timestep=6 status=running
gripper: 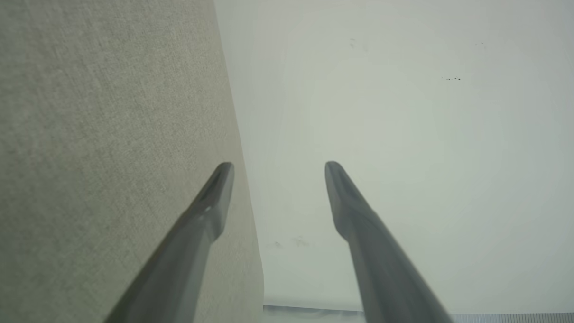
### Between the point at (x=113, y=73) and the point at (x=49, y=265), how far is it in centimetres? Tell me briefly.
About 11.9 cm apart.

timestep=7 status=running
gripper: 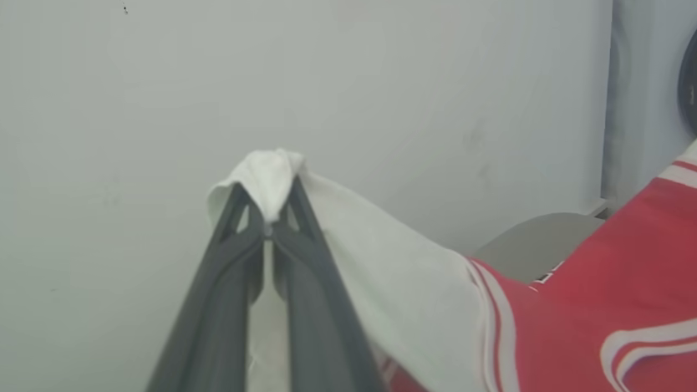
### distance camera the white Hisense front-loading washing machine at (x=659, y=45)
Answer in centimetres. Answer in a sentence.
I'd say 87.8 cm.

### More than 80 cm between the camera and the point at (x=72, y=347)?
No

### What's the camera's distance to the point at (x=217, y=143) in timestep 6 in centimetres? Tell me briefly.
31.0 cm, roughly.

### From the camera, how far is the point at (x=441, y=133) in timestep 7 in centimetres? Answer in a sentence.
That's 79.0 cm.

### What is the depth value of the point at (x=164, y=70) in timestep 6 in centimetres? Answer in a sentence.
The camera is 20.0 cm from the point at (x=164, y=70) in timestep 6.

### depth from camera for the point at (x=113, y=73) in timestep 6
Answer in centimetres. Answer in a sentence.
It's 14.9 cm away.

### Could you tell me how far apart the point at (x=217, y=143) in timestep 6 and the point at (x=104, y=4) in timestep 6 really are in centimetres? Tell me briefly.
Close to 18.9 cm.

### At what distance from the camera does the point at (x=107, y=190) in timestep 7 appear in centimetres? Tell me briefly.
Somewhere near 51.9 cm.

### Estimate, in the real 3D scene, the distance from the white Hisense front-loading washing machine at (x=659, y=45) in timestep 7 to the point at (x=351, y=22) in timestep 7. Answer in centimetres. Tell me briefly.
Around 67.3 cm.

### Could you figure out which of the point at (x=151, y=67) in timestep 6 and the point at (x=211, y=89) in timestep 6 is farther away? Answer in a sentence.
I'd go with the point at (x=211, y=89) in timestep 6.

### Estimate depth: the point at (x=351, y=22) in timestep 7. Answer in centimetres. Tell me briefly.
63.2 cm from the camera.

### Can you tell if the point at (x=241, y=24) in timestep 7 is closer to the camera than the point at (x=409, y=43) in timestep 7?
Yes

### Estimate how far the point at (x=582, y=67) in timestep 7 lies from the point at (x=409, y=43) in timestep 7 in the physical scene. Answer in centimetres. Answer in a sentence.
My estimate is 47.1 cm.

